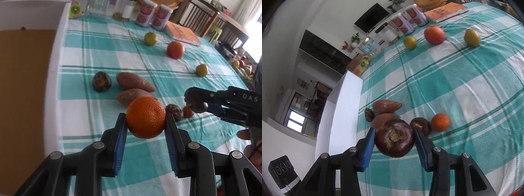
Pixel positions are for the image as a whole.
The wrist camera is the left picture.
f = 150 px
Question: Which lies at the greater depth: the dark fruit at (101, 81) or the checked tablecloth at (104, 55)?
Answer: checked tablecloth

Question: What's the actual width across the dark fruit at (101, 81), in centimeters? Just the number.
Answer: 4.2

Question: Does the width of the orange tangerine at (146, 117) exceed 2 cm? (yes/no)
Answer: yes

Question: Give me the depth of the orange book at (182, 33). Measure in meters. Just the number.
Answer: 0.714

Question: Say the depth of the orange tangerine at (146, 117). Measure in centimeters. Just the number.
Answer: 10.4

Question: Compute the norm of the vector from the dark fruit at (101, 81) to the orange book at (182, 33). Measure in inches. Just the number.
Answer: 22.2

